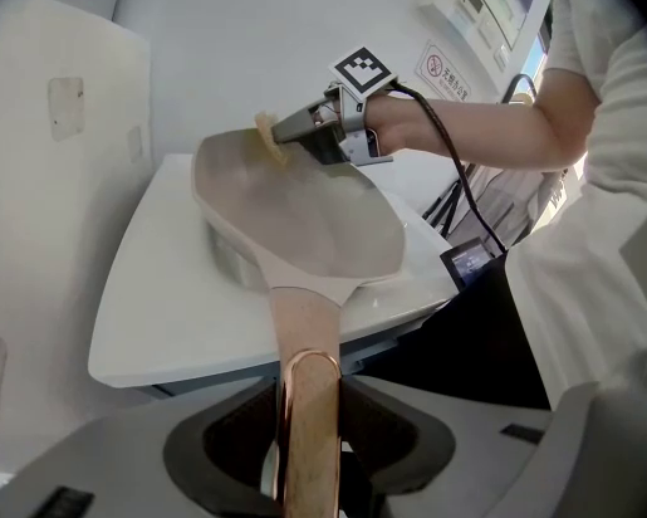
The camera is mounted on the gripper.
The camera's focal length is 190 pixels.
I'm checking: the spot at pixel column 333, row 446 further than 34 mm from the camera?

Yes

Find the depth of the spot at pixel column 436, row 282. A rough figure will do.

Its depth is about 33 cm.

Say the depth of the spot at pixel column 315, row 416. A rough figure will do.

It's 7 cm away.

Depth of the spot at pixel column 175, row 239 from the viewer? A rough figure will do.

It's roughly 16 cm from the lens.

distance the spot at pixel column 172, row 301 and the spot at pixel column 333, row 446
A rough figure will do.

They're about 15 cm apart.

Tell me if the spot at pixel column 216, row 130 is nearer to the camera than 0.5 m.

Yes

